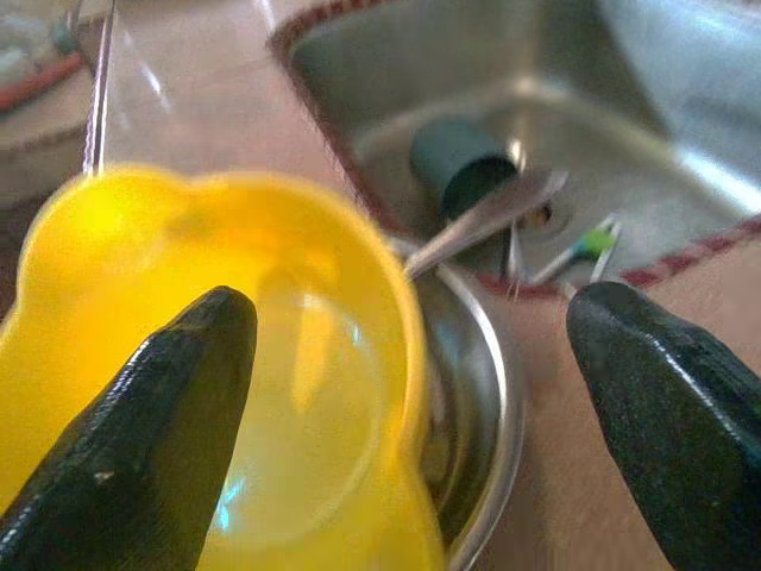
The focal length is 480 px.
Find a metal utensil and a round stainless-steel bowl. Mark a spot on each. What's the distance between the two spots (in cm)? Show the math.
Metal utensil: pixel (508, 205), depth ~ 16.2 cm
Round stainless-steel bowl: pixel (479, 365), depth ~ 14.5 cm
Gap in the image plane ~ 5.3 cm
Depth gap = 16.2 - 14.5 = 1.7 cm
Distance = sqrt(gap in the image plane**2 + depth gap**2) = sqrt(5.3**2 + 1.7**2) = 5.6 cm
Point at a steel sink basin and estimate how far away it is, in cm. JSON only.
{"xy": [630, 94], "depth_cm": 47.0}
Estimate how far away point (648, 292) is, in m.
0.18
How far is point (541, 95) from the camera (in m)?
0.54
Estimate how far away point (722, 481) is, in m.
0.06
